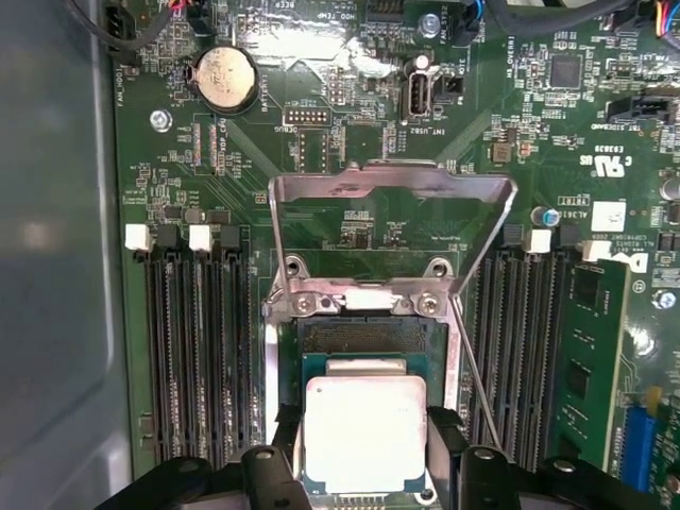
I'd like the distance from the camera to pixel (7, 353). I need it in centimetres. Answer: Around 10.2 centimetres
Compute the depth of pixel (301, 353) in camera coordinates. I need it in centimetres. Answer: Around 15.9 centimetres
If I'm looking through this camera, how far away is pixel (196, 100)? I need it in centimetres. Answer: Around 14.9 centimetres
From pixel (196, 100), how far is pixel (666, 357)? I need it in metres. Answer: Around 0.213 metres
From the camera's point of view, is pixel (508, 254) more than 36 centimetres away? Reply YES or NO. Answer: NO
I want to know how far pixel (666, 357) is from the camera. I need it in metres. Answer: Around 0.174 metres
